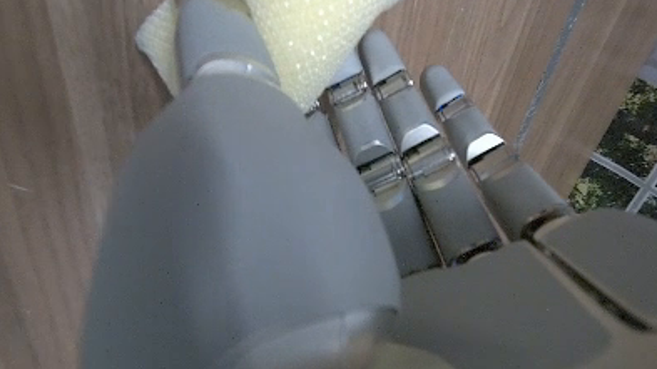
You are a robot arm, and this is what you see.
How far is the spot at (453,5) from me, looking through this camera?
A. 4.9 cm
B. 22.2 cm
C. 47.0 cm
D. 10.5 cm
B.
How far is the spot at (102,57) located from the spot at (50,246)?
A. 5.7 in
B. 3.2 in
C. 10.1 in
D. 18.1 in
B.
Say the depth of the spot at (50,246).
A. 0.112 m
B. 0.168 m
B.
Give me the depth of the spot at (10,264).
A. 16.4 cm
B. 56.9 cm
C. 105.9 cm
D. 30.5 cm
A.
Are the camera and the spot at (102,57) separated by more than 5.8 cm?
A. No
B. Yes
B.
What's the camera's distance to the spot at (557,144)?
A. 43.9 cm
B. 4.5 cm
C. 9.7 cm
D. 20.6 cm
A.
